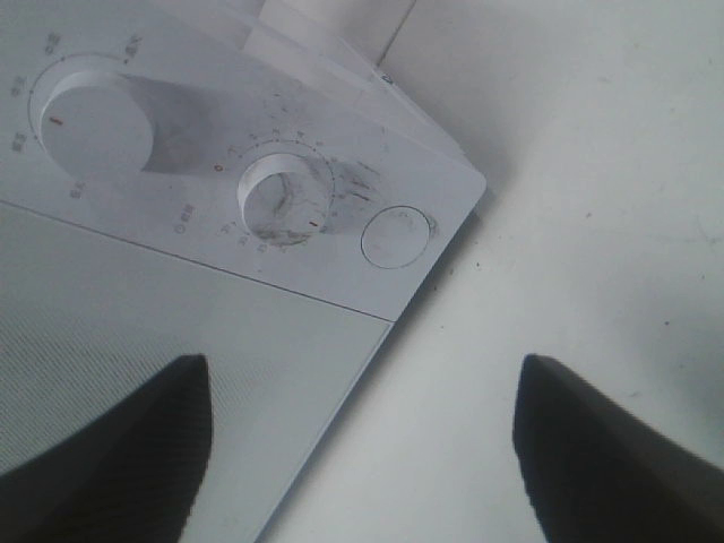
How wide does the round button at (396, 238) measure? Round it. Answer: 3 centimeters.
